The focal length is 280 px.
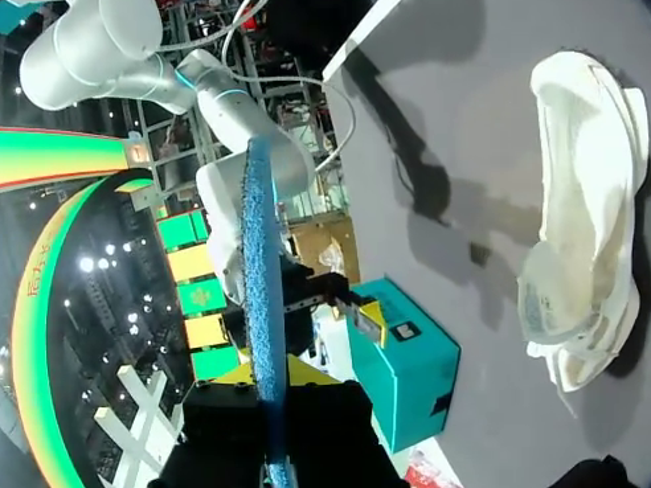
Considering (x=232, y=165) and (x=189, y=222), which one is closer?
(x=232, y=165)

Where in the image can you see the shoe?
(584, 216)

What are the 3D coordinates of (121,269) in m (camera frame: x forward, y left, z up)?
(5.347, 4.804, -0.575)

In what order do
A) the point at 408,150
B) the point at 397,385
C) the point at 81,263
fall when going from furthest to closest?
1. the point at 81,263
2. the point at 408,150
3. the point at 397,385

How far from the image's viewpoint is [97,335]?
160.55 inches

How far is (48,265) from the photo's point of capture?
2.886 metres

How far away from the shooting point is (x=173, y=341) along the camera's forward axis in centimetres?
686.3

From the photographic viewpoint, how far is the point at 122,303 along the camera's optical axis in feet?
16.876

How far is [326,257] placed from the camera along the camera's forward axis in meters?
3.142

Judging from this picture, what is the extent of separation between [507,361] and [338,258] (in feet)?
8.901

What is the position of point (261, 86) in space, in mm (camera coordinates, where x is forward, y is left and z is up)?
(2005, 486, 1304)

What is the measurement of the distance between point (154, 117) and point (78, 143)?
4.259 meters

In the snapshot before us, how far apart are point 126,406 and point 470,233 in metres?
6.978

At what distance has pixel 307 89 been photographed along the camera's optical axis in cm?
203.8

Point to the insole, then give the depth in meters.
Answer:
(262, 322), 0.076 meters

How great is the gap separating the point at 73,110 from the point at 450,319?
7.281m

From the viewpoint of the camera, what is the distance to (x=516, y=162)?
10.31 inches

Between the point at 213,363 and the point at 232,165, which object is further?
the point at 213,363

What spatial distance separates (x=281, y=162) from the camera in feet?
1.169
